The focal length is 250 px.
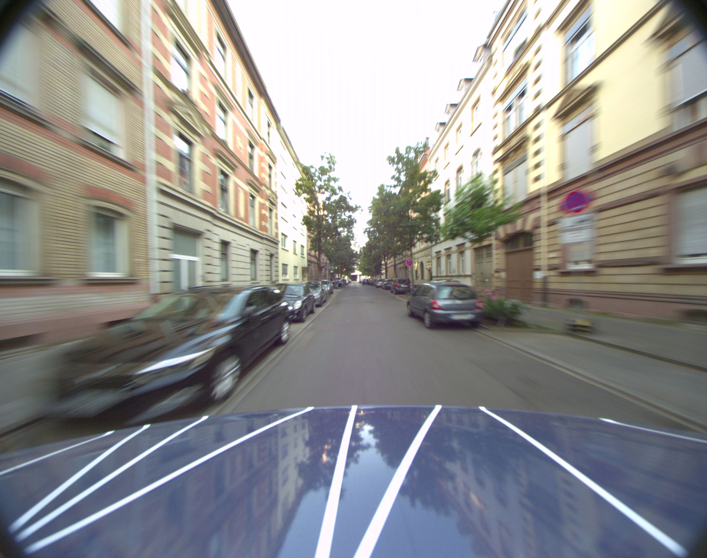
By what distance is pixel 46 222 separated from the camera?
5.31m

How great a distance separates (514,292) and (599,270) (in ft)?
16.9

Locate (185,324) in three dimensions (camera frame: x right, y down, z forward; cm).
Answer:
(-320, 80, 467)

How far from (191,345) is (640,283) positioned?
11.2 meters

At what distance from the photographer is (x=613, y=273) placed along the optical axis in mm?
8018

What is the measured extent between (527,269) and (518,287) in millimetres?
1155

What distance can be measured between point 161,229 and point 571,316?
48.4 feet

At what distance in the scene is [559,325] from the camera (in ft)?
25.2

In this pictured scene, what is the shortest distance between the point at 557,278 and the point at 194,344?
12702mm

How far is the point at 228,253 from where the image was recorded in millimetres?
13042

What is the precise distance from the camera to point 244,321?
3.85 metres

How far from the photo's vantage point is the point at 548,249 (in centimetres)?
1071

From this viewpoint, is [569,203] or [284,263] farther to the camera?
[284,263]

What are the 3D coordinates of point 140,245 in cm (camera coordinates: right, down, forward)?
(-660, -113, 763)

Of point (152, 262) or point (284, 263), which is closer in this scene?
point (152, 262)

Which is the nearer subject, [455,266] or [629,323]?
[629,323]

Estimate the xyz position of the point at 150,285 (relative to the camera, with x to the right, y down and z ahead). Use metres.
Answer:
(-6.48, 0.11, 7.86)

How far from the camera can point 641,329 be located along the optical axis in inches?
269

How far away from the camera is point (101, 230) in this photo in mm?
7015

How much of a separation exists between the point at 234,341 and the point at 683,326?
1063 centimetres

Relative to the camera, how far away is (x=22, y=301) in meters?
4.90

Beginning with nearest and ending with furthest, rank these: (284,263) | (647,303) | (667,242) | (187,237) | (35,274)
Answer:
(35,274) → (667,242) → (647,303) → (187,237) → (284,263)

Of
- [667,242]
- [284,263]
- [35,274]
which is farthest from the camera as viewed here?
[284,263]
